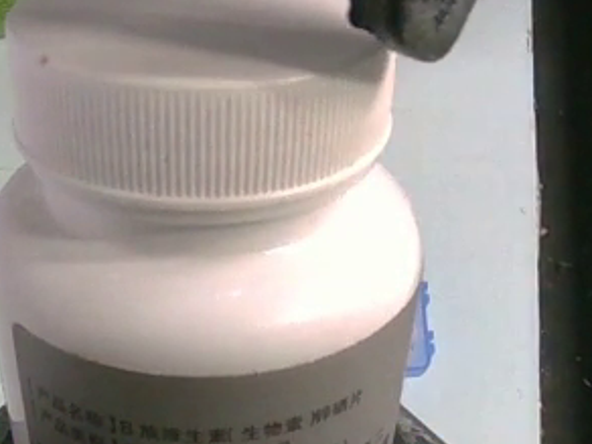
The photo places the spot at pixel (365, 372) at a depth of 9.1 centimetres.
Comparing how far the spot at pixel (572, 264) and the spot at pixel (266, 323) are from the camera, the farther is the spot at pixel (572, 264).
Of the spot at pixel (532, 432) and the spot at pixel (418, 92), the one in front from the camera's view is the spot at pixel (532, 432).
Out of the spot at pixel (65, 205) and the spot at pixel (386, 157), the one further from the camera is the spot at pixel (386, 157).
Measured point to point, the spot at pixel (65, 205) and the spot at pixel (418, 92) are 29.6 centimetres apart.
